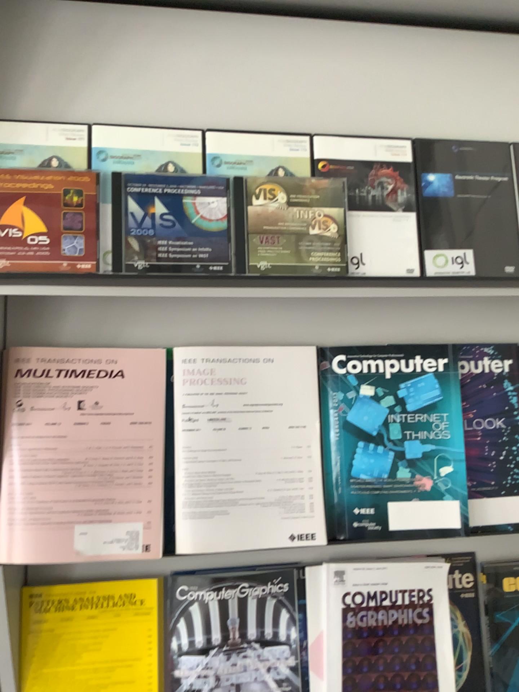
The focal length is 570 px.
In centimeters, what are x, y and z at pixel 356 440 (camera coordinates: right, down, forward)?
(14, 15, 83)

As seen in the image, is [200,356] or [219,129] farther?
[200,356]

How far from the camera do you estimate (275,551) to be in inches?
36.1

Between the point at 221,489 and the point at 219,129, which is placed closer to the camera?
the point at 219,129

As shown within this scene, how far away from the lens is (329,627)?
3.00 ft

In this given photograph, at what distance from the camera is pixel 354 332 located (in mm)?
869

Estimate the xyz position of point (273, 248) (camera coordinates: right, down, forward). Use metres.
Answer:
(0.02, -0.11, 0.69)

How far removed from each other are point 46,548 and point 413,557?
59 centimetres

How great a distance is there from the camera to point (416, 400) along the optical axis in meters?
0.83

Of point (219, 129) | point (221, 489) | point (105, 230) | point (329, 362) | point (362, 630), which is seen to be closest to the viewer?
point (105, 230)

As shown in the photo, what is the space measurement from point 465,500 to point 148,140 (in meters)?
0.66

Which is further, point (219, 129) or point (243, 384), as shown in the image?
point (243, 384)

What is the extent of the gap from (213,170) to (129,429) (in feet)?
1.17

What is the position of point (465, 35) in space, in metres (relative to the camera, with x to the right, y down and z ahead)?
(0.29, -0.43, 0.81)

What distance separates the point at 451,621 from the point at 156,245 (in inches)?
30.6

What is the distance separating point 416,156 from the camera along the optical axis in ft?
2.47

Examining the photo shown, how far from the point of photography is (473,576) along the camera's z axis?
977 mm

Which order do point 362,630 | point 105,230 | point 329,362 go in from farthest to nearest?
1. point 362,630
2. point 329,362
3. point 105,230

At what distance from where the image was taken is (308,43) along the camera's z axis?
772 mm

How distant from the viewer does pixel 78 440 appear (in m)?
0.76

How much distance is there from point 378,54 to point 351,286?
1.08 feet

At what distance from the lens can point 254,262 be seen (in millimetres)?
692

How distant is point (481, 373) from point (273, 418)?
33cm
